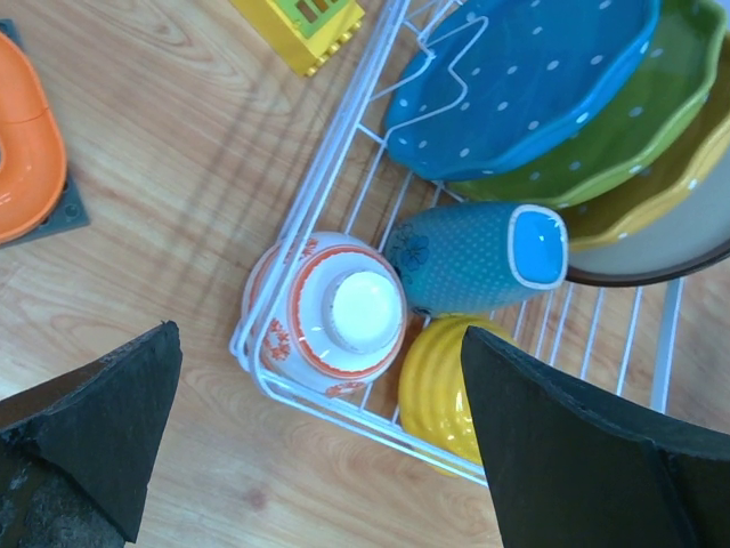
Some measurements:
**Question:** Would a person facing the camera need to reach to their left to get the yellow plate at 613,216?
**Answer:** Yes

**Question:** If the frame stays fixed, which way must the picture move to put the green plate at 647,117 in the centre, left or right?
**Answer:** Left

